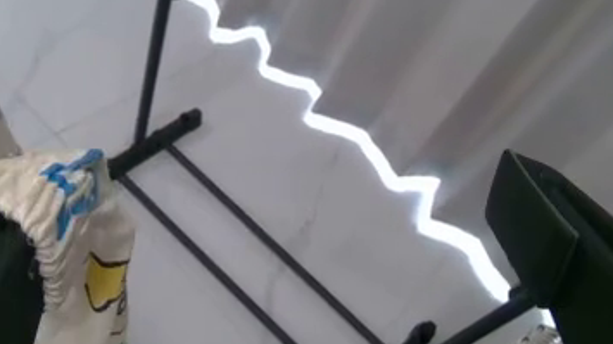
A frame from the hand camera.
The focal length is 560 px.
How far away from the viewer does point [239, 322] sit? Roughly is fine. About 1.10 metres.
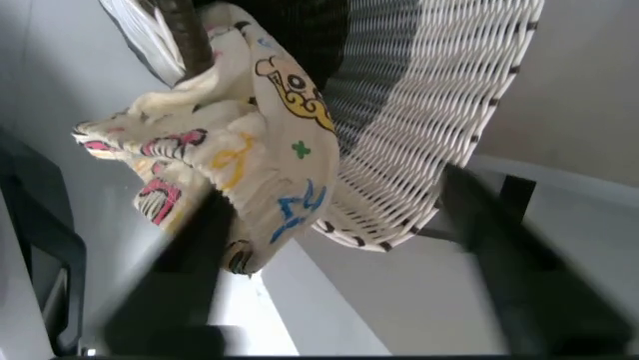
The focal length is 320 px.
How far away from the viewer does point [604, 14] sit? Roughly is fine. About 0.68 metres.
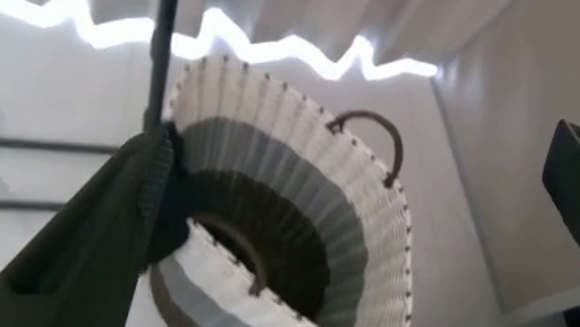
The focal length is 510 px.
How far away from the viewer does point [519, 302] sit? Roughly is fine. About 1.24 metres.
